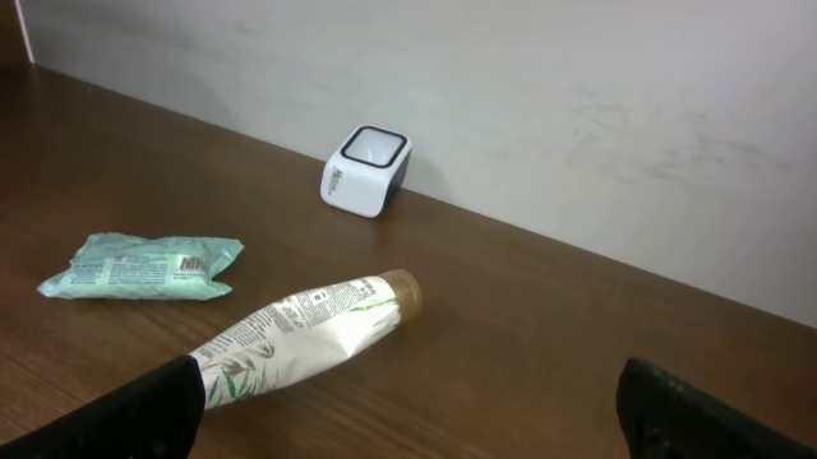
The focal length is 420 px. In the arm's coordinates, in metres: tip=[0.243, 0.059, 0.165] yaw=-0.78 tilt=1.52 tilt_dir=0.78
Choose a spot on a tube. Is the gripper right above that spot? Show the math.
Tube: pixel (304, 333)
Where the gripper would land: below the image
Gap right in the image ≈ -0.046 m
Gap up in the image ≈ 0.159 m
Image right, in the arm's axes = (cos(yaw), sin(yaw)) = (cos(-0.78), sin(-0.78)) = (0.711, -0.703)
Image up, in the arm's axes = (-sin(yaw), cos(yaw)) = (0.703, 0.711)
Move = gap right · image right + gap up · image up = -0.046 · (0.711, -0.703) + 0.159 · (0.703, 0.711) = (0.079, 0.145) m
New position = tip + move = (0.243, 0.059) + (0.079, 0.145) = (0.322, 0.204) m
Distance to move = √(0.079² + 0.145²) = 0.165 m
Lined up (within 0.02 m)? 0.165 ≥ 0.02, so no
